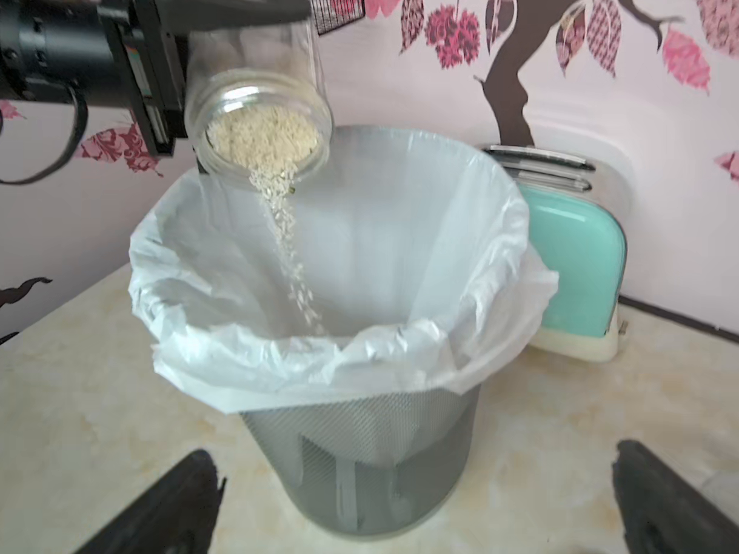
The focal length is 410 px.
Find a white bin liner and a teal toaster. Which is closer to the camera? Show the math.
White bin liner: pixel (432, 283), depth ≈ 39.2 cm
Teal toaster: pixel (573, 189), depth ≈ 46.9 cm
Compare the depths: 39.2 < 46.9
Closer: white bin liner
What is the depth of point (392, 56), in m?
0.646
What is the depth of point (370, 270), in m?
0.420
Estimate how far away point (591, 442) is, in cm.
44.8
